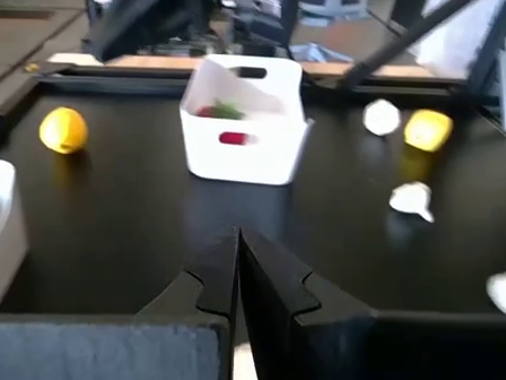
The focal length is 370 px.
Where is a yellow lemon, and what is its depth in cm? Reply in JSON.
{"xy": [62, 129], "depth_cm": 43.8}
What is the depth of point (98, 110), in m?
0.552
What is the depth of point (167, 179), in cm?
42.2
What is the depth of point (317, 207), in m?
0.387
